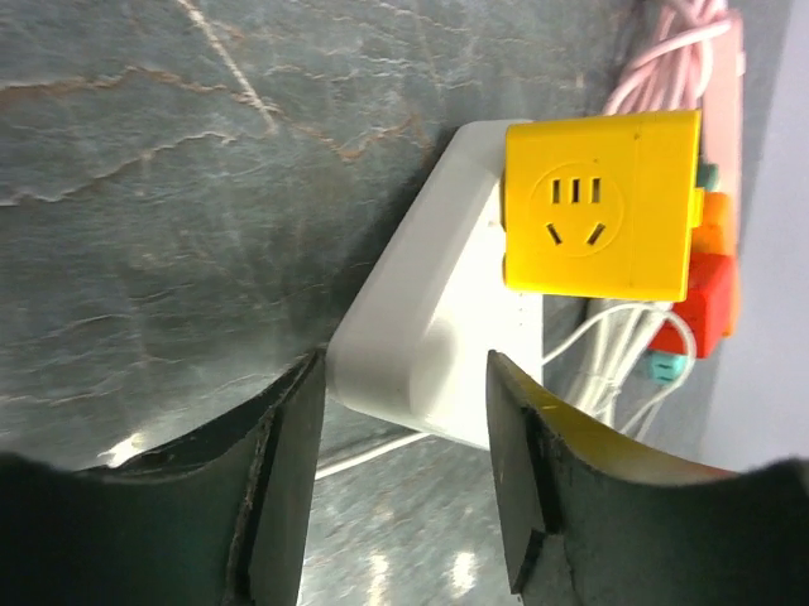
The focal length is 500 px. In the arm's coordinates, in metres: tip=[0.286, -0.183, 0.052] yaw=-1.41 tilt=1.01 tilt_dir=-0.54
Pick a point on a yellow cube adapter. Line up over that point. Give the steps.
Yellow cube adapter: pixel (602, 201)
Going straight down, the gripper lands at: (406, 366)
Error right in the image ≈ 0.049 m
Error up in the image ≈ 0.049 m
Image right, in the arm's axes = (cos(yaw), sin(yaw)) = (cos(-1.41), sin(-1.41)) = (0.160, -0.987)
Image up, in the arm's axes = (-sin(yaw), cos(yaw)) = (0.987, 0.160)
Move = error right × image right + error up × image up = 0.049 × (0.160, -0.987) + 0.049 × (0.987, 0.160) = (0.056, -0.041) m
New position = tip + move = (0.286, -0.183) + (0.056, -0.041) = (0.342, -0.224) m
Length of the move = √(0.056² + (-0.041)²) = 0.069 m
Lined up before the move (within 0.02 m)? 0.069 ≥ 0.02, so no
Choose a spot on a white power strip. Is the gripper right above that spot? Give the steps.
White power strip: pixel (434, 306)
Going straight down, the gripper lands at: (406, 366)
Error right in the image ≈ 0.003 m
Error up in the image ≈ 0.019 m
Image right, in the arm's axes = (cos(yaw), sin(yaw)) = (cos(-1.41), sin(-1.41)) = (0.160, -0.987)
Image up, in the arm's axes = (-sin(yaw), cos(yaw)) = (0.987, 0.160)
Move = error right × image right + error up × image up = 0.003 × (0.160, -0.987) + 0.019 × (0.987, 0.160) = (0.019, 0.000) m
New position = tip + move = (0.286, -0.183) + (0.019, 0.000) = (0.305, -0.183) m
Length of the move = √(0.019² + 0.000²) = 0.019 m
Lined up (within 0.02 m)? 0.019 < 0.02, so yes
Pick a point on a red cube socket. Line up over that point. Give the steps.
Red cube socket: pixel (705, 308)
Going straight down, the gripper lands at: (406, 366)
Error right in the image ≈ 0.284 m
Error up in the image ≈ -0.018 m (measured in the arm's xy plane; from this camera angle, the point appears above the landing spot)
Image right, in the arm's axes = (cos(yaw), sin(yaw)) = (cos(-1.41), sin(-1.41)) = (0.160, -0.987)
Image up, in the arm's axes = (-sin(yaw), cos(yaw)) = (0.987, 0.160)
Move = error right × image right + error up × image up = 0.284 × (0.160, -0.987) + (-0.018) × (0.987, 0.160) = (0.028, -0.283) m
New position = tip + move = (0.286, -0.183) + (0.028, -0.283) = (0.314, -0.466) m
Length of the move = √(0.028² + (-0.283)²) = 0.284 m
Lined up before the move (within 0.02 m)? 0.284 ≥ 0.02, so no
